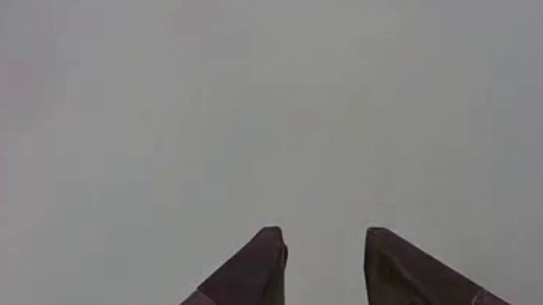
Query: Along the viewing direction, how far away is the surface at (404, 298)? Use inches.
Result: 3 inches
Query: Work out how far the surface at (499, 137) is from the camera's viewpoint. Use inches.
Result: 7 inches
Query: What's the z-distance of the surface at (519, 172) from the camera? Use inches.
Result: 7 inches
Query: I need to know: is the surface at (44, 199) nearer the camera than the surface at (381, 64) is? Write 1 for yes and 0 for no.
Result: 0
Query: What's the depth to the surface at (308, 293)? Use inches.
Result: 7 inches
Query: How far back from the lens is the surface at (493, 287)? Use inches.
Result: 6 inches
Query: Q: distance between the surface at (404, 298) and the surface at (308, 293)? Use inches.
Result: 4 inches
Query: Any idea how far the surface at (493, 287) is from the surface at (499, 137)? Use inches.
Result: 2 inches
